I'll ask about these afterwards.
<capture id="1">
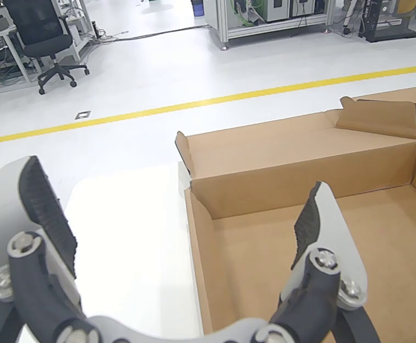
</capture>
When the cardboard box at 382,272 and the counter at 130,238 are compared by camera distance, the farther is the counter.
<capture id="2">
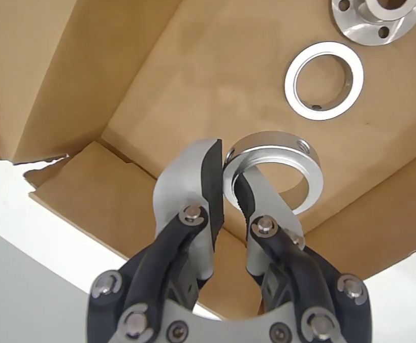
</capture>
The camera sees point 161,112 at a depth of 0.20 m.
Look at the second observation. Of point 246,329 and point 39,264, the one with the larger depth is point 39,264.
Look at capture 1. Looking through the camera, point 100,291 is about 0.32 m away.
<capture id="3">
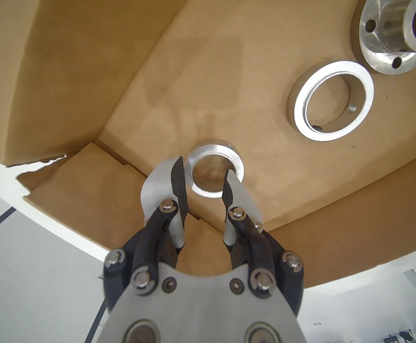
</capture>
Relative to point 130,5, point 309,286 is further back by 0.06 m.
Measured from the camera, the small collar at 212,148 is 0.13 m away.
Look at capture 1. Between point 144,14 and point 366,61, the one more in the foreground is point 366,61.
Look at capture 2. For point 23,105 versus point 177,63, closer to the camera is point 23,105.
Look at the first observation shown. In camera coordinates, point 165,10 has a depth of 4.38 m.
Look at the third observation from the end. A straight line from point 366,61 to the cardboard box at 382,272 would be 2.54 m long.
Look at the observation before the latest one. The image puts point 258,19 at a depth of 0.15 m.
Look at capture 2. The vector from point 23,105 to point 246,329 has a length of 0.17 m.
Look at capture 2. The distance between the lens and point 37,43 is 0.13 m.
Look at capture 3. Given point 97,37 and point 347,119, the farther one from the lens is point 347,119.
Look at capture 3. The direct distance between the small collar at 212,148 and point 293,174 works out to 0.08 m.
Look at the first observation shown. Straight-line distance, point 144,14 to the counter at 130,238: 5.02 m.
